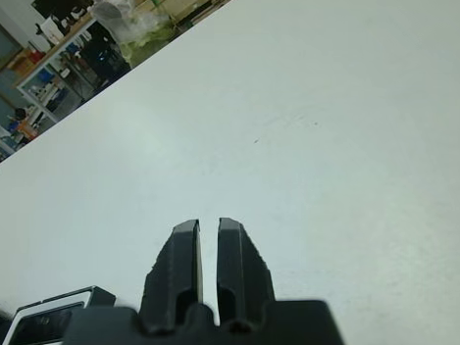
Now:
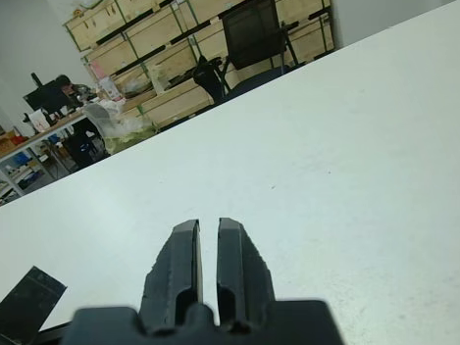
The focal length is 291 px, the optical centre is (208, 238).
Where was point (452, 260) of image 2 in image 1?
[406, 258]
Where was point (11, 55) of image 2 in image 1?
out of view
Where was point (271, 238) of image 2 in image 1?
[242, 210]
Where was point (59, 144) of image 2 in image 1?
[78, 54]
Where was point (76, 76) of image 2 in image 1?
out of view
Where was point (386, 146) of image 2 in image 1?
[390, 84]
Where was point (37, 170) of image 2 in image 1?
[62, 87]
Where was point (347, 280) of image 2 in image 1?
[299, 270]
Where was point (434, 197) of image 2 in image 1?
[417, 169]
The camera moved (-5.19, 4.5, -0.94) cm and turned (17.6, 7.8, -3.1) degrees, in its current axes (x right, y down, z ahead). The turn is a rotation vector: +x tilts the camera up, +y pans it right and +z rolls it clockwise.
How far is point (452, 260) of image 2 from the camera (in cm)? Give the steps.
In image 1: (406, 258)
Lens distortion: small
Corrected for the turn = (406, 258) rotated by (-17.6, -7.8, 3.1) degrees = (361, 357)
Disparity in y = 357 - 260 = 97 px
Pixels from centre = 357 - 238 = 119 px
Depth = (focal length * move down - pixels from centre * move ahead) / disparity = (291 * 4.5 - 119 * (-0.94)) / 97 = (1309.5 - (-111.86)) / 97 = 1421.36 / 97 = 14.7 cm
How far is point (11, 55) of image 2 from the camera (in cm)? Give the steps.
In image 1: out of view, so can't triangulate
Estimated depth: about 387.5 cm
